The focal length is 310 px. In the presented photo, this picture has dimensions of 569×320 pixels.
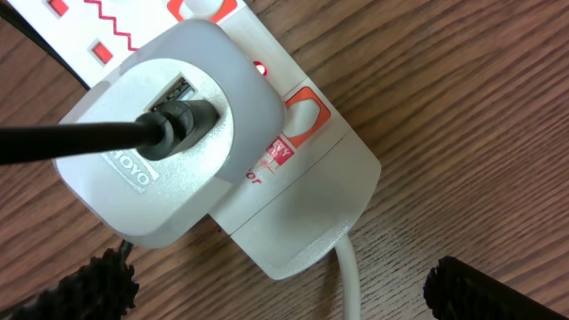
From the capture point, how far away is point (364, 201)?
12.1cm

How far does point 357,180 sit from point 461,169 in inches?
2.29

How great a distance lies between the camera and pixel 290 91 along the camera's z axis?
11.5cm

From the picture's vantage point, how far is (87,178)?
8.6cm

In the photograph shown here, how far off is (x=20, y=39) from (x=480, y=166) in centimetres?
21.7

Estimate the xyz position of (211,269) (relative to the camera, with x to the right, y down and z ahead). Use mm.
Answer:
(-36, 55, 154)

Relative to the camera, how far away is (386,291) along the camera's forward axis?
6.01 inches

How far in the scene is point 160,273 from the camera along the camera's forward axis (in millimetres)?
155

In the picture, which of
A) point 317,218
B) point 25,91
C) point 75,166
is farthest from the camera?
point 25,91

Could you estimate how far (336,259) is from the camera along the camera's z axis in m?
0.150

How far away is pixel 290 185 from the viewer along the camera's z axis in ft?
0.388

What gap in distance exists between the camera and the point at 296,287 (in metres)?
0.154

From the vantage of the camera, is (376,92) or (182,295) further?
(182,295)

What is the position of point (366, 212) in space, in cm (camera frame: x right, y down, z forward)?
(3.9, 2.5, 14.6)

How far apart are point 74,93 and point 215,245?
9.7 centimetres

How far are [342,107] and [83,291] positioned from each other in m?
0.112

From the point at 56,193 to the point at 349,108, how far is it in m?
0.147

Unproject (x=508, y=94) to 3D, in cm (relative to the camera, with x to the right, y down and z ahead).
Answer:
(10.0, -2.9, 13.5)

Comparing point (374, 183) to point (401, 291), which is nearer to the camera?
point (374, 183)

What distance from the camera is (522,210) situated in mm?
144

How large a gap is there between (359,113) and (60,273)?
170 mm

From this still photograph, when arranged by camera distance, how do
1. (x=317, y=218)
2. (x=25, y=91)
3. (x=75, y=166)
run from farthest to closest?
(x=25, y=91) > (x=317, y=218) > (x=75, y=166)

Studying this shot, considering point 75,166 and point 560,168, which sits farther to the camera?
point 560,168
